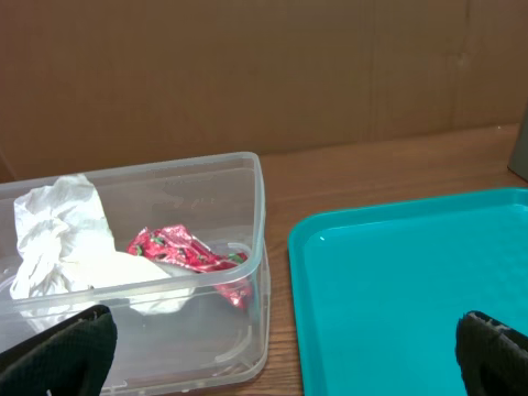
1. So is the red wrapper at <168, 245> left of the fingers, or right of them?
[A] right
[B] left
[B] left
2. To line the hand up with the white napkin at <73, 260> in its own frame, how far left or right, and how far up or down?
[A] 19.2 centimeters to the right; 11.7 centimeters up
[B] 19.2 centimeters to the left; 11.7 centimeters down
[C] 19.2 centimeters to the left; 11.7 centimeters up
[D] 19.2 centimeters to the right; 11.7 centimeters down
[B] 19.2 centimeters to the left; 11.7 centimeters down
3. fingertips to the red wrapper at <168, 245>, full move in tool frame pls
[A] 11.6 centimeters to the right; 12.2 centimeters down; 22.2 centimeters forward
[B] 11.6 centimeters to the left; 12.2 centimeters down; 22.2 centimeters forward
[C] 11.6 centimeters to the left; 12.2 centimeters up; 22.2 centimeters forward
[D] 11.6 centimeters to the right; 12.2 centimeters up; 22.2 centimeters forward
[B] 11.6 centimeters to the left; 12.2 centimeters down; 22.2 centimeters forward
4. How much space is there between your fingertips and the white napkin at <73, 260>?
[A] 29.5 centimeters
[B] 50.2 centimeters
[A] 29.5 centimeters
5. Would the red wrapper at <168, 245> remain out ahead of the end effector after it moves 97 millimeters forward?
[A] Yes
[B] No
[A] Yes
